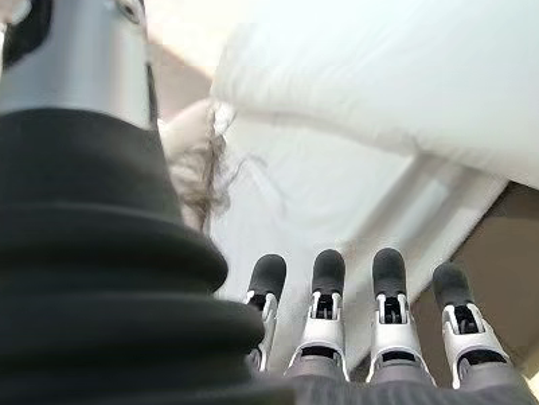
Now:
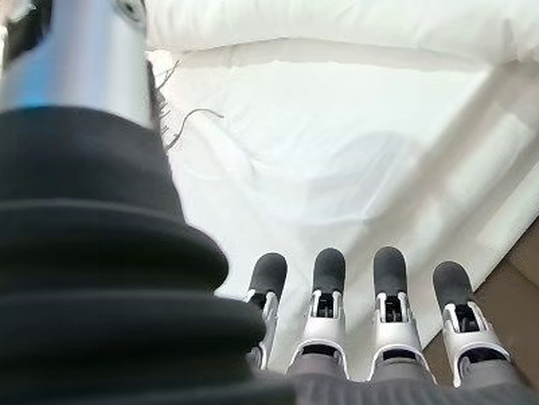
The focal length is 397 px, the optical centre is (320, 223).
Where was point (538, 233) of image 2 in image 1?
[462, 253]
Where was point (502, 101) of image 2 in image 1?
[428, 172]
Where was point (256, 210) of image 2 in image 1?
[284, 235]
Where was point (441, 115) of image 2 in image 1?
[391, 180]
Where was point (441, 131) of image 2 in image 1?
[390, 190]
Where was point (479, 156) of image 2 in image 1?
[417, 204]
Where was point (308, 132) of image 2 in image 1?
[319, 183]
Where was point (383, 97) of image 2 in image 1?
[362, 164]
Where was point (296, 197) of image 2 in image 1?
[308, 227]
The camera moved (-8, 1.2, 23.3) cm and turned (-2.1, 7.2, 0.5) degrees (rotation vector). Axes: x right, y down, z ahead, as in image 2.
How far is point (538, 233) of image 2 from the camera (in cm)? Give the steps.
In image 1: (462, 253)
Lens distortion: small
Without the rotation = (462, 253) rotated by (2.1, -7.2, -0.5) degrees = (408, 237)
Parallax in x = 408 - 538 = -130 px
Pixels from centre = 408 - 320 = 88 px
Depth = (focal length · move right - pixels from centre · move ahead) / parallax = (397 · (-8) - 88 · 23.3) / (-130) = (-3176 - 2050.4) / (-130) = -5226.4 / (-130) = 40.2 cm
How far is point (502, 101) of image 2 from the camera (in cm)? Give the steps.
In image 1: (428, 172)
Lens distortion: small
Without the rotation = (428, 172) rotated by (2.1, -7.2, -0.5) degrees = (376, 158)
Parallax in x = 376 - 502 = -126 px
Pixels from centre = 376 - 320 = 56 px
Depth = (focal length · move right - pixels from centre · move ahead) / parallax = (397 · (-8) - 56 · 23.3) / (-126) = (-3176 - 1304.8) / (-126) = -4480.8 / (-126) = 35.6 cm
